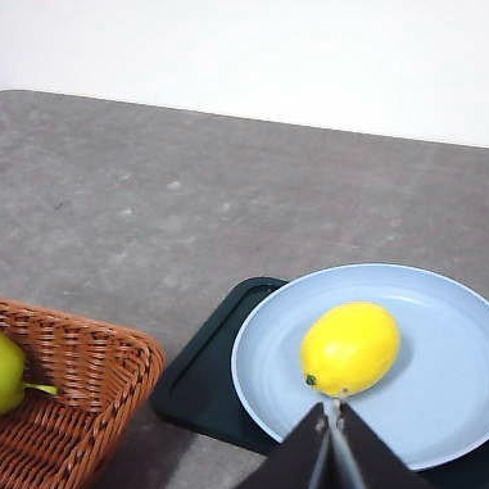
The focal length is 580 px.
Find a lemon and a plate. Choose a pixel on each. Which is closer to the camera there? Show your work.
Lemon: at (351, 348), depth ≈ 36.3 cm
Plate: at (463, 371), depth ≈ 40.3 cm
Compare the depths: 36.3 < 40.3
Answer: lemon
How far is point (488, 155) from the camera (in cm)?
69.2
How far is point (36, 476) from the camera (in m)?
0.346
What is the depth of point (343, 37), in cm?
68.8
